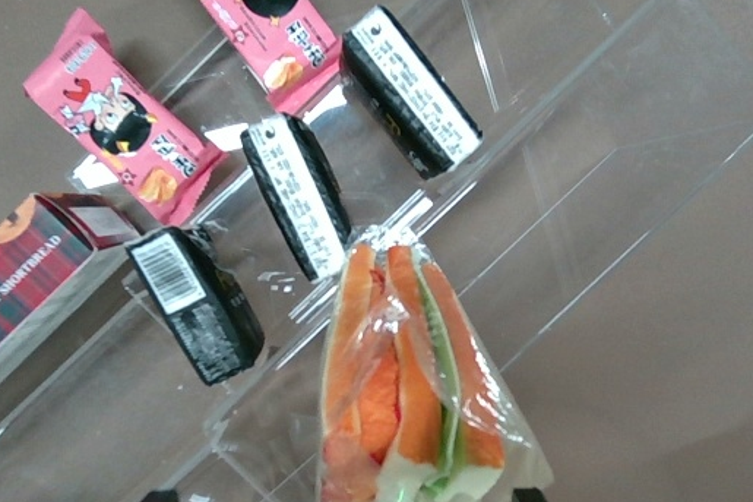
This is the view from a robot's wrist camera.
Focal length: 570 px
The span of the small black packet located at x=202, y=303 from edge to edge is 4.0 centimetres.
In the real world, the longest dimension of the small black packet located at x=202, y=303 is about 7.1 centimetres.
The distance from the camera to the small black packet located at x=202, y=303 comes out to 25.2 centimetres.
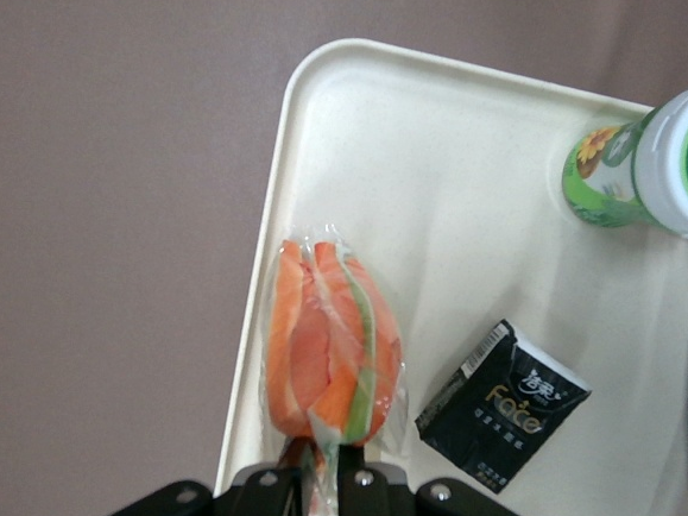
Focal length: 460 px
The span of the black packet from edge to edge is 7.1 centimetres.
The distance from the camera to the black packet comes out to 22.2 centimetres.
